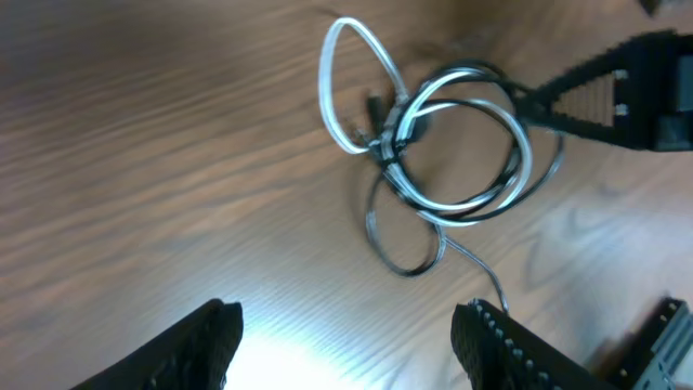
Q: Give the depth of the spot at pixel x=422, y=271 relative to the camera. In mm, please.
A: 319 millimeters
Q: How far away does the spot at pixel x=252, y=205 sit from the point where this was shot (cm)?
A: 26.1 centimeters
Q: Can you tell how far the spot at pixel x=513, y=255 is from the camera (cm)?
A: 36.9 centimeters
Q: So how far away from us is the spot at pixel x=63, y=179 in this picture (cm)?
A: 21.4 centimeters
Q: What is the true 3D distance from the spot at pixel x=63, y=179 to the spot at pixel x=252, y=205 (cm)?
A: 11.6 centimeters
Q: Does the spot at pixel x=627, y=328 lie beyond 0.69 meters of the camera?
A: no
